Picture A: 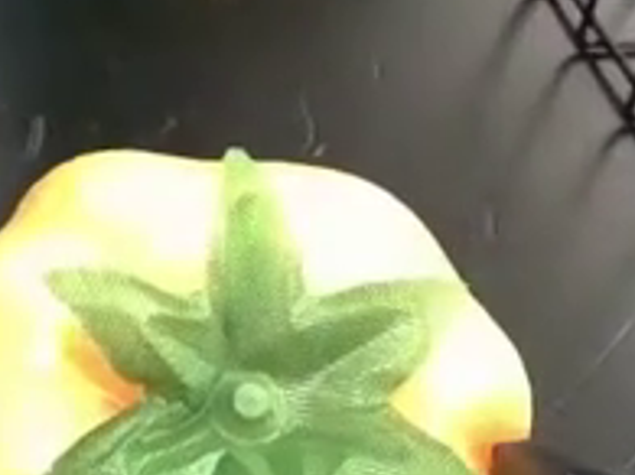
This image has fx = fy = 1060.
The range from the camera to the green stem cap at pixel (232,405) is 4.0 in.
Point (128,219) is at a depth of 4.6 in.
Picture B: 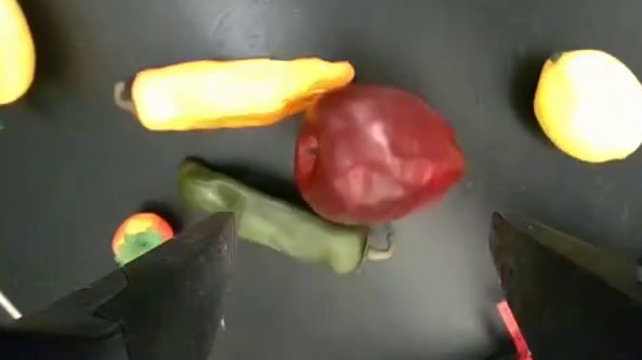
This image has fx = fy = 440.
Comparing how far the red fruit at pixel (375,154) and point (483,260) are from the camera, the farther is point (483,260).
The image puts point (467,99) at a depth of 10.5 in.
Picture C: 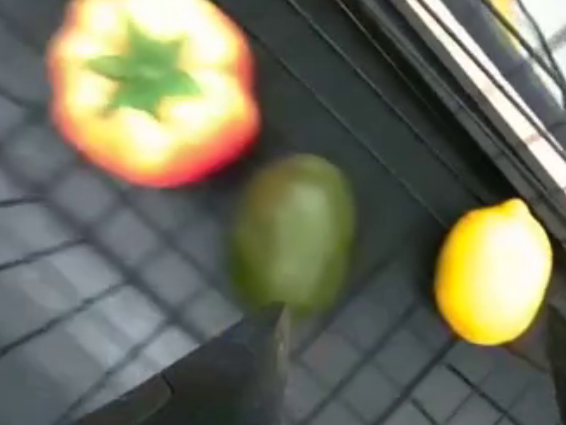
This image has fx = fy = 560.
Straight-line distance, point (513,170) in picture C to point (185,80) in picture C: 6.5 in.
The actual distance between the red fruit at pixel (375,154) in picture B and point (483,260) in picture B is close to 5.2 in.
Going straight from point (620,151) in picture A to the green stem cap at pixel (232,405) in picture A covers 6.4 in.
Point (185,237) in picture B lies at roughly 3.6 in from the camera.
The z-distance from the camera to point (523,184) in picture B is 11.0 in.
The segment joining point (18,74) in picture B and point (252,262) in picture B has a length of 7.0 in.
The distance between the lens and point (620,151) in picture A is 9.6 in.
